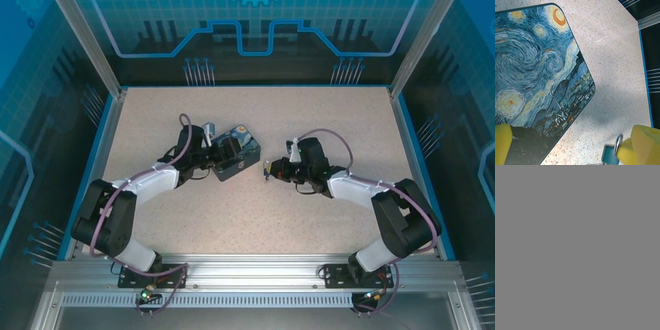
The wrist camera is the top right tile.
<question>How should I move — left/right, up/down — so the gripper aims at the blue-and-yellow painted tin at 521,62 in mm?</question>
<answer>left by 44 millimetres, up by 35 millimetres</answer>
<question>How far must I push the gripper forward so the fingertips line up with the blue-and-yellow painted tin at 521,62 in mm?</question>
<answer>44 millimetres</answer>
